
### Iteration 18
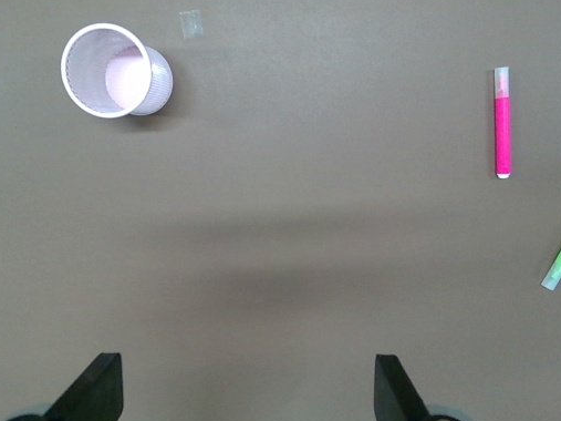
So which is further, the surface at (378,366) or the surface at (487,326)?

The surface at (487,326).

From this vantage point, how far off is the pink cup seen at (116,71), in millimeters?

509mm.


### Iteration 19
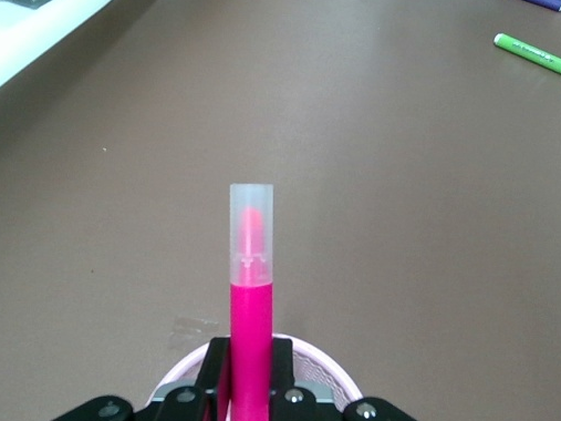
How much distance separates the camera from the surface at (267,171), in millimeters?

380mm.

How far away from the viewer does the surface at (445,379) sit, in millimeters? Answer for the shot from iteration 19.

276mm.

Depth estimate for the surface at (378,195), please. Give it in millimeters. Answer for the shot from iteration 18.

538mm.


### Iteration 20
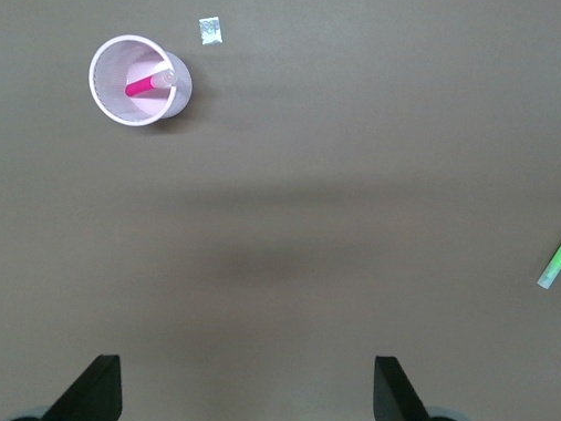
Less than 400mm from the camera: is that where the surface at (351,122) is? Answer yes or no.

No.

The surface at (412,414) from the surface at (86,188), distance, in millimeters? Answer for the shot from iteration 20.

543mm.

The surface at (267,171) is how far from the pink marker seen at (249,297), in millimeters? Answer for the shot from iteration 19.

244mm.

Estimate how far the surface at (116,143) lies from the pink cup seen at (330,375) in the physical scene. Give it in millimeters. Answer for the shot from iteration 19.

296mm.

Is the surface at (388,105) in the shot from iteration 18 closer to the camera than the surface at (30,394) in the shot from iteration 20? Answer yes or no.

Yes.

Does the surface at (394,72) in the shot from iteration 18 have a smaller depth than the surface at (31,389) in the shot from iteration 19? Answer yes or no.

No.

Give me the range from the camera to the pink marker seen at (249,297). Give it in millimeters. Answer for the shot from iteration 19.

145mm.

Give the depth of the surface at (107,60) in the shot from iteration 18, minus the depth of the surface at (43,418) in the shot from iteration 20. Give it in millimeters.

380mm.

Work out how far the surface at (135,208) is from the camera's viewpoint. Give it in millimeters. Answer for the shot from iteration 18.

546mm.

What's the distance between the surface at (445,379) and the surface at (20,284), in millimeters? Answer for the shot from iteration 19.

290mm.

